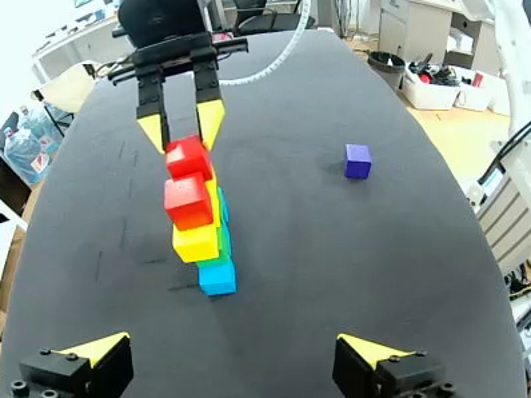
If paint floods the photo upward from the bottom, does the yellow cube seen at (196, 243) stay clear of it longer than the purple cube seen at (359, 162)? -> no
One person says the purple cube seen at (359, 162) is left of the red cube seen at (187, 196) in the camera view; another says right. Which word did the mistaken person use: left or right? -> left
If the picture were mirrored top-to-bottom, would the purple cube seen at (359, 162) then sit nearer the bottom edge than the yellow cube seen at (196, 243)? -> yes
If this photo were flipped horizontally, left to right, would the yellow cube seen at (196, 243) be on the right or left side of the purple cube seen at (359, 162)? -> right
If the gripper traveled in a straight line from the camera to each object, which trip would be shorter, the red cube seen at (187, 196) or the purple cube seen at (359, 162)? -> the red cube
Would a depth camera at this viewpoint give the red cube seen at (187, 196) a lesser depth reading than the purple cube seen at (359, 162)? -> yes
